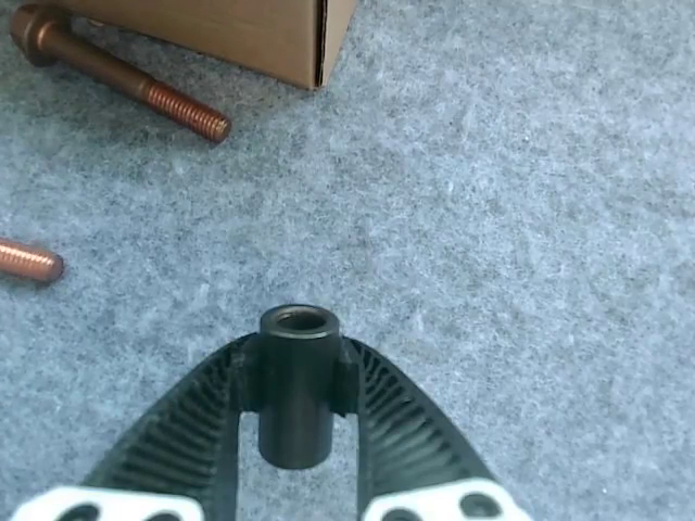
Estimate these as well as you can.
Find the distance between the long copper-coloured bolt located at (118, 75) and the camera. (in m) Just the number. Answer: 0.154
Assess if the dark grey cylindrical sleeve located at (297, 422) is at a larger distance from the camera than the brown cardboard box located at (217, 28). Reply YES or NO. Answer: NO
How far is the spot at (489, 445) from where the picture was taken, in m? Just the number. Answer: 0.147
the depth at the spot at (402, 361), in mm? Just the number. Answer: 150
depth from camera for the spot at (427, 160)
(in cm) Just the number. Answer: 16.4
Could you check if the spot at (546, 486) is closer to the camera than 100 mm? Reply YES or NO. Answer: NO
